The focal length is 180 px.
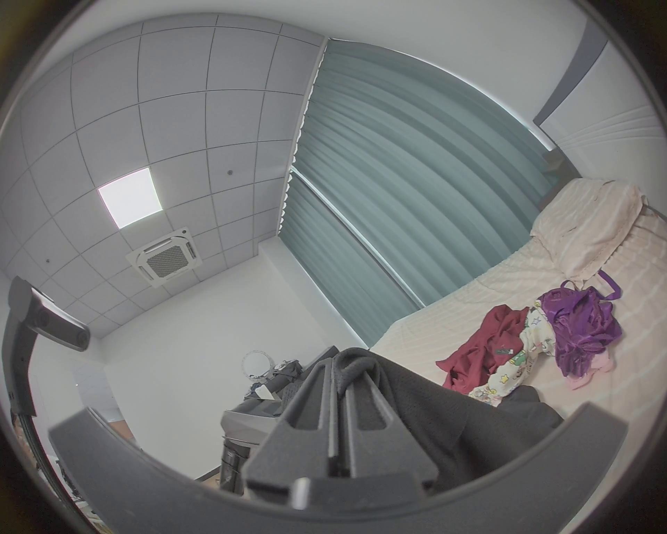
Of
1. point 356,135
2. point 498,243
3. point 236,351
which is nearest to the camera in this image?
point 498,243

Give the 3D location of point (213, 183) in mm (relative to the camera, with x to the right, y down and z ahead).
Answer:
(-1451, -1019, 1815)

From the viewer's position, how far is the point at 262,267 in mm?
3519

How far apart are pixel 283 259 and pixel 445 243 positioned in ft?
9.14

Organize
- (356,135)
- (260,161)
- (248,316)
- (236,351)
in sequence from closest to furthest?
(356,135) → (260,161) → (236,351) → (248,316)

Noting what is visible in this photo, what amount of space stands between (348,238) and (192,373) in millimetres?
3195

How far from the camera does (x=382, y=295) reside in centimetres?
228.4

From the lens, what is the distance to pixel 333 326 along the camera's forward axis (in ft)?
10.07

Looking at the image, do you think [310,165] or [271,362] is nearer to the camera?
[310,165]

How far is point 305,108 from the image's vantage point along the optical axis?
68.92 inches

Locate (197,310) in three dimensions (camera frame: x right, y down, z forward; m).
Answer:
(-2.409, 0.774, 2.686)

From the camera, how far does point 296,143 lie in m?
2.13

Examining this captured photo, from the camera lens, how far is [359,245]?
7.213 ft

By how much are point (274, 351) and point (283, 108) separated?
11.401 feet

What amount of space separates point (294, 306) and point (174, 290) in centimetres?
223.4

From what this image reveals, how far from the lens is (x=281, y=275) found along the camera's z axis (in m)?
3.23

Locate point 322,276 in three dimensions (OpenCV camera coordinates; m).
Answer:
(-0.170, 0.165, 3.083)

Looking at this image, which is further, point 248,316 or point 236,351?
point 248,316

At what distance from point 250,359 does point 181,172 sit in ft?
9.10

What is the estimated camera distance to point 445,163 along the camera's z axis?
115.3 centimetres

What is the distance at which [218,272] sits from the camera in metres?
3.18

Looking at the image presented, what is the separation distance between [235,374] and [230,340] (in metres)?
0.56

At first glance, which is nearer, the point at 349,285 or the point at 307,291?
the point at 349,285
